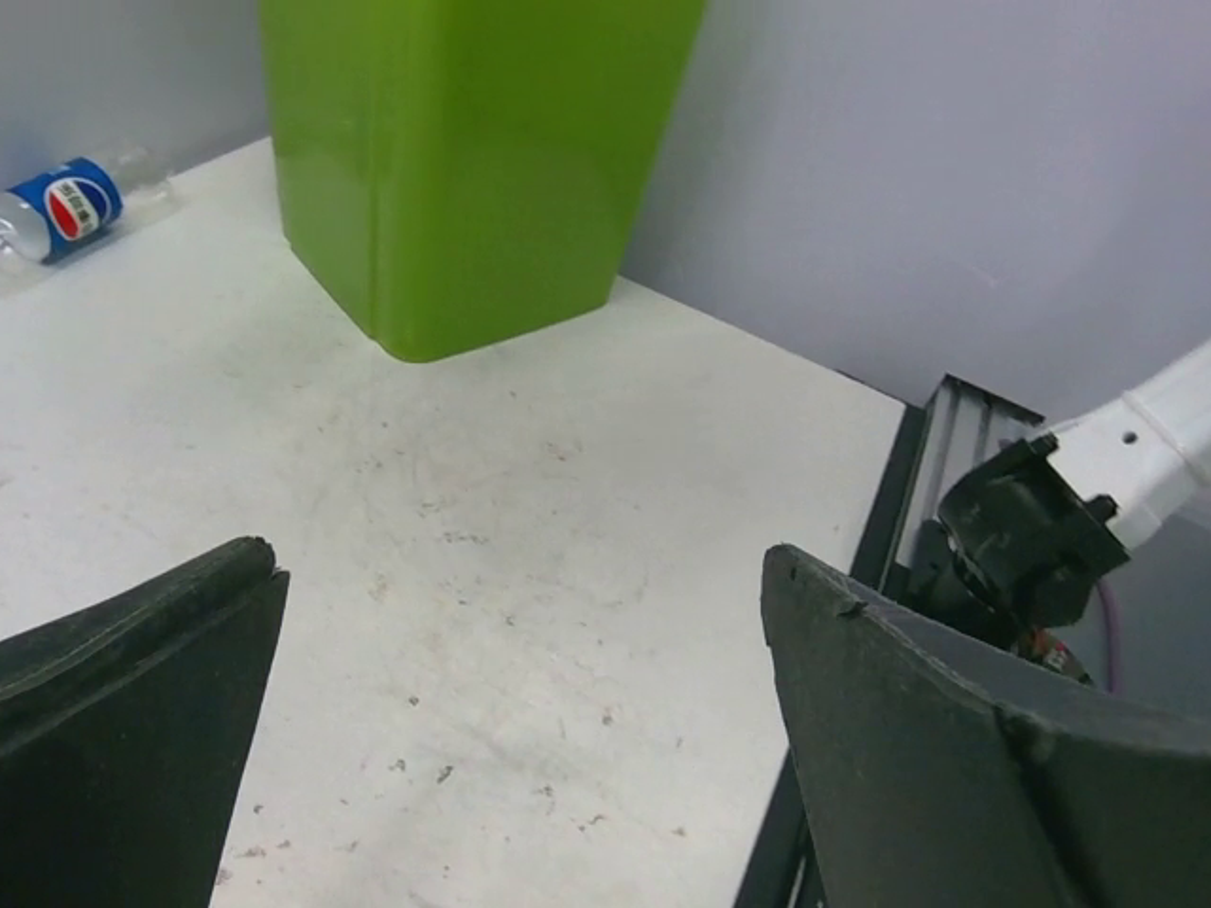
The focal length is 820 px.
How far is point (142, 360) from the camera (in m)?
0.597
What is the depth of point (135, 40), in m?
0.688
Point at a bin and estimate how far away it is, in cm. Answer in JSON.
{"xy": [477, 161], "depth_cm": 53.7}
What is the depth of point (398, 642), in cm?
47.2
